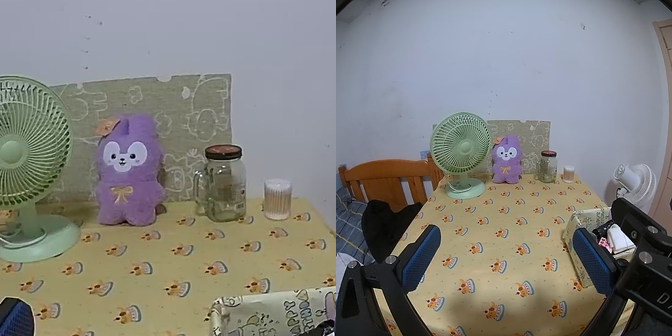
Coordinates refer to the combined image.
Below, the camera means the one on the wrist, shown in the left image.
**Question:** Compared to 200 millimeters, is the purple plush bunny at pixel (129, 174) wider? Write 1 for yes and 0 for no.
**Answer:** 0

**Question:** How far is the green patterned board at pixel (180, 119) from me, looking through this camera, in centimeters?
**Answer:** It's roughly 79.5 centimeters from the lens.

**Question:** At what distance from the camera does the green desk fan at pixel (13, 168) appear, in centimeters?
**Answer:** About 53.0 centimeters from the camera.

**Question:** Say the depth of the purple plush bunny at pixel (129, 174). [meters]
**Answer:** Close to 0.724 meters.

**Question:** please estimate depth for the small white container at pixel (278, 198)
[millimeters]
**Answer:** I'd estimate 726 millimeters.

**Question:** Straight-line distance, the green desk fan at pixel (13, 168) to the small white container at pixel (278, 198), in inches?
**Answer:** It's about 19.3 inches.

